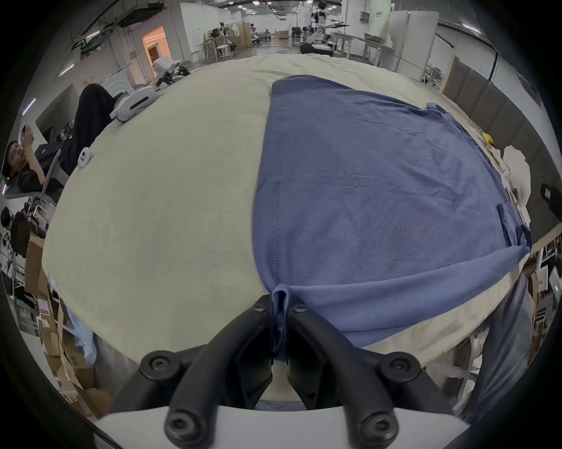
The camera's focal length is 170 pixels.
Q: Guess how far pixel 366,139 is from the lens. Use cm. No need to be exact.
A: 19 centimetres, roughly.
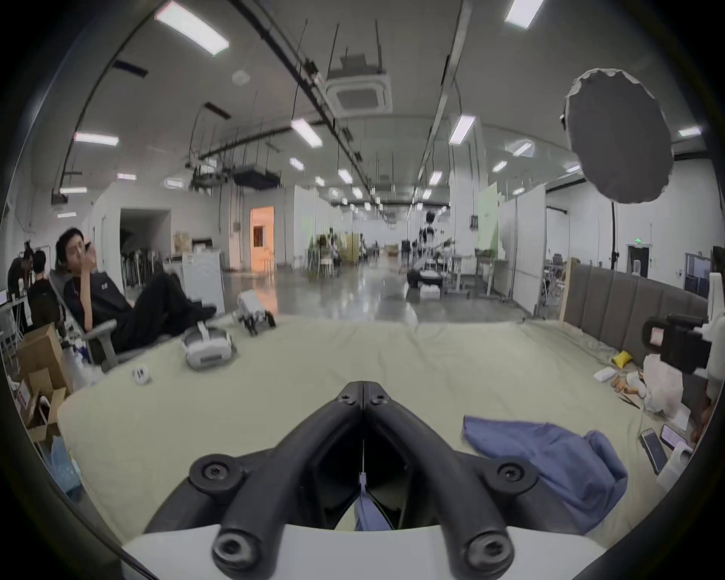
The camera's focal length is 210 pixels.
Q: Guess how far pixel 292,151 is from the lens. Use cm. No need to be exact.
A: 601 centimetres, roughly.
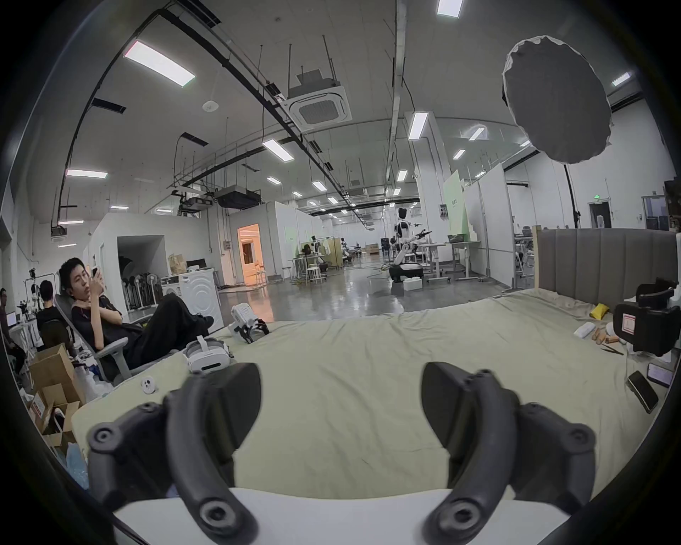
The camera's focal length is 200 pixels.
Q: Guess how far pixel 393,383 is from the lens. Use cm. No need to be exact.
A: 47 centimetres, roughly.
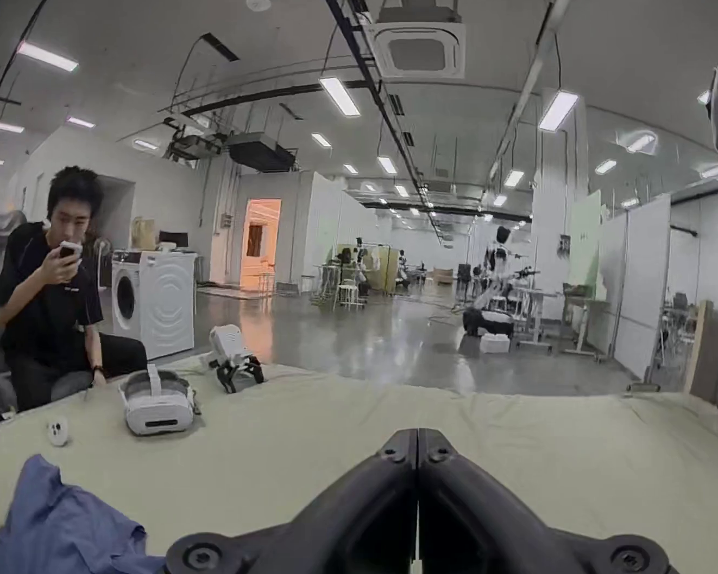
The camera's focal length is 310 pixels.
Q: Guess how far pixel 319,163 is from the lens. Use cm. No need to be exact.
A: 752 centimetres, roughly.
